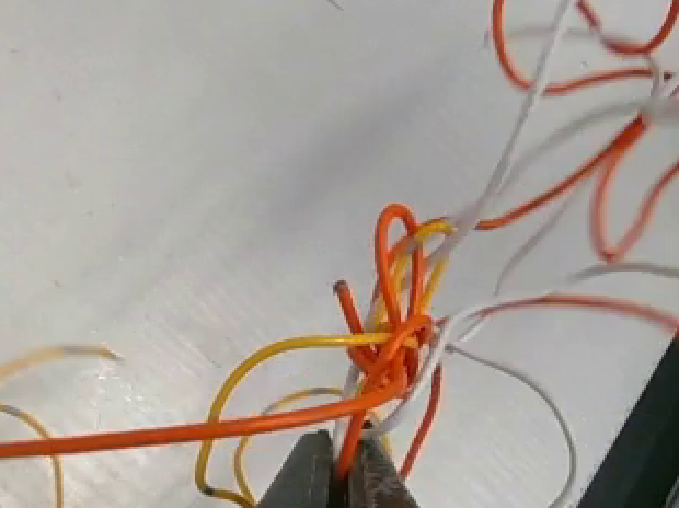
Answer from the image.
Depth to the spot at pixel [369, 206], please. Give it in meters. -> About 0.271 m.
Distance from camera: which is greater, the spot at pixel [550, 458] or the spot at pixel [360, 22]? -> The spot at pixel [360, 22].
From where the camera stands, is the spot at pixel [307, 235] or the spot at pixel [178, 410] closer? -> The spot at pixel [178, 410].
